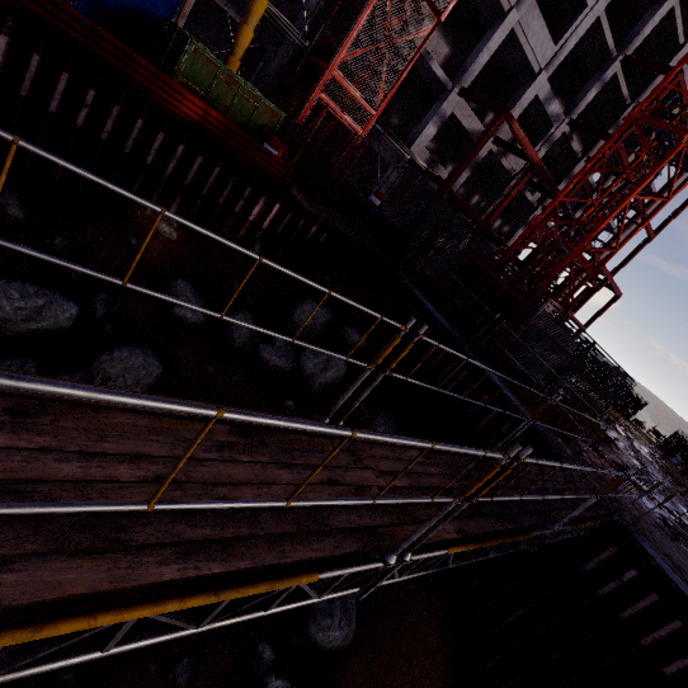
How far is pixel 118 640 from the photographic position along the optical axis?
208 cm

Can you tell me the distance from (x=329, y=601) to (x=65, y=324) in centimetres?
794

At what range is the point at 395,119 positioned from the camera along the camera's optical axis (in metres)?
25.1

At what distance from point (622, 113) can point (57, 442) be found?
34974 millimetres

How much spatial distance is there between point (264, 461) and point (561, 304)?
1775 centimetres

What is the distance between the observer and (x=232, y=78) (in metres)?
13.2

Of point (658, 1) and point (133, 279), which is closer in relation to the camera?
point (133, 279)

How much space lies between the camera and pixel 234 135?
11.3m

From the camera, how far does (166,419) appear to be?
9.54ft

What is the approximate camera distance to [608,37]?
74.5 feet

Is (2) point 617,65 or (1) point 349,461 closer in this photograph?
(1) point 349,461

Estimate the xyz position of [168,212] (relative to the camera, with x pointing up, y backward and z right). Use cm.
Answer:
(70, -228, -94)

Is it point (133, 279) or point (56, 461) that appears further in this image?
point (133, 279)

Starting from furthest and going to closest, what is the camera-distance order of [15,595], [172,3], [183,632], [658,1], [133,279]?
[658,1] → [172,3] → [133,279] → [183,632] → [15,595]

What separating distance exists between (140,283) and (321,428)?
10.7 meters

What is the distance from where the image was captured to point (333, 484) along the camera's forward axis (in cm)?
341

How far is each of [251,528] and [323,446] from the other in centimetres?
131

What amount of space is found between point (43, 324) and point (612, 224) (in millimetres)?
40118

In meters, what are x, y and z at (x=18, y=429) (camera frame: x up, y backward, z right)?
(-0.46, -2.22, -1.70)

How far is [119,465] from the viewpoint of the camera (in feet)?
7.84

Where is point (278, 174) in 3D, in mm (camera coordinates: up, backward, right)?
(4988, -12381, -1901)

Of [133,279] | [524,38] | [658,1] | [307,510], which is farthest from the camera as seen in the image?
[658,1]

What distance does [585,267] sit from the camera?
16359 mm
